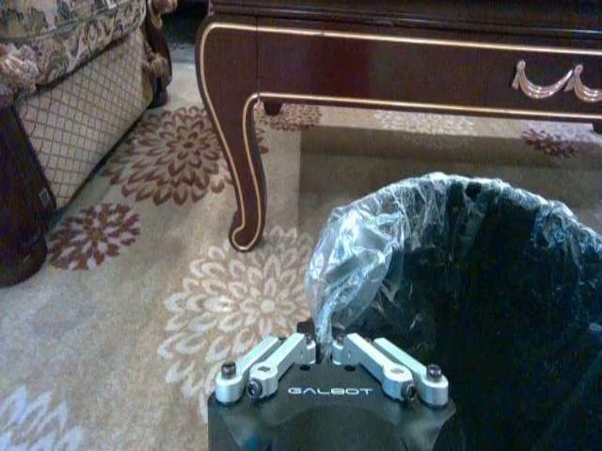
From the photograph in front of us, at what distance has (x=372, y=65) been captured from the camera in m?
0.579

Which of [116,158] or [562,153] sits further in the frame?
[562,153]

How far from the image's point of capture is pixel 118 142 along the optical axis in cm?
109.7

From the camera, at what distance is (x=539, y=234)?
0.229 m

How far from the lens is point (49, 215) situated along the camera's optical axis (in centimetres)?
74.4

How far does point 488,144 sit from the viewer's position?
1.289m

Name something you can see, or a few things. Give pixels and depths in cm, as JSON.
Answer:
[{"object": "bin", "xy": [489, 310], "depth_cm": 24.6}]

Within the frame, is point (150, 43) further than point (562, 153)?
No

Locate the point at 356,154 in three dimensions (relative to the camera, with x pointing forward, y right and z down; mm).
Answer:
(1154, 193, -206)

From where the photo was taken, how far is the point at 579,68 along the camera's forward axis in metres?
0.577

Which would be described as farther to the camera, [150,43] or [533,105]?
[150,43]

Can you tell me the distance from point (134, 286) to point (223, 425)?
708 mm

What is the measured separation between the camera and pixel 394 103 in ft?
2.012

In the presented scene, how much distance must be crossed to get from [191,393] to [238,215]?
32.4 cm

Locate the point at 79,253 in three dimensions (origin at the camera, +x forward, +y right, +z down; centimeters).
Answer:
(76.1, -56.6, 4.9)

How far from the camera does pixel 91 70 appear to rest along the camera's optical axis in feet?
2.821

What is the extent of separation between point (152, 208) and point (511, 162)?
131.1cm

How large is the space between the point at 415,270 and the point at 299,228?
0.644 m
